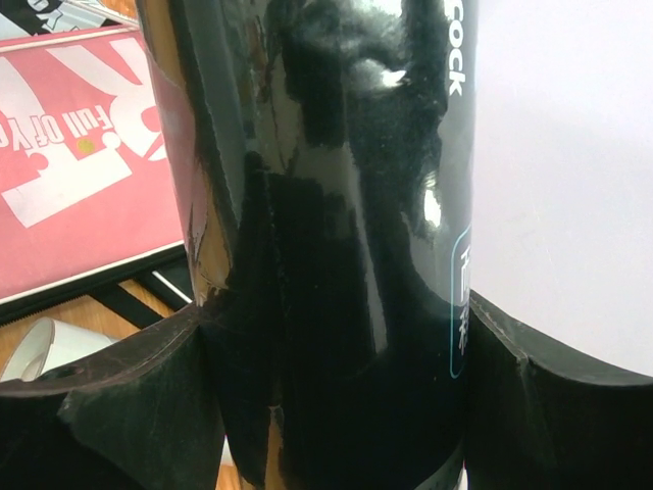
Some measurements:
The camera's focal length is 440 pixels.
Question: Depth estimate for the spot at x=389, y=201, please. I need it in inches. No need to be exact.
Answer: 3 inches

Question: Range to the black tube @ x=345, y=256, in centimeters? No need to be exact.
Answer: 8 centimeters

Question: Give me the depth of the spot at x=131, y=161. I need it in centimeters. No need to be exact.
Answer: 34 centimeters

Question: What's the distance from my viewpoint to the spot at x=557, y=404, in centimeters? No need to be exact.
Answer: 7 centimeters

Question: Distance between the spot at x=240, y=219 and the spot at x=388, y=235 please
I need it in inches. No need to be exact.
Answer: 1 inch

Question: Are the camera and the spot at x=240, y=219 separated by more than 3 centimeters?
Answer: yes

